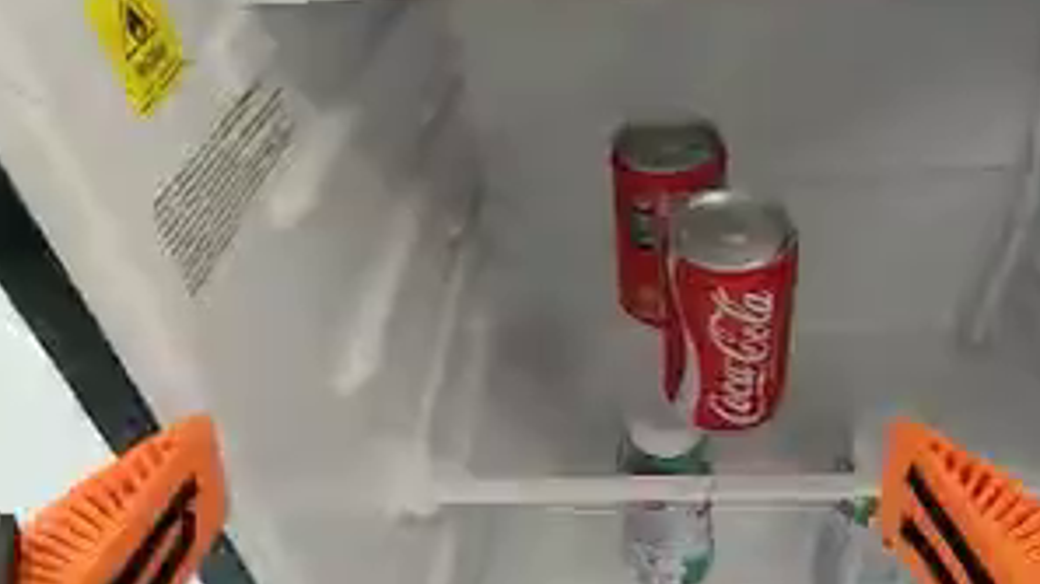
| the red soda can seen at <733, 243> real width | 0.049 m. |
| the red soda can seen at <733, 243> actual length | 0.109 m. |
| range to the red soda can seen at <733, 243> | 0.347 m. |
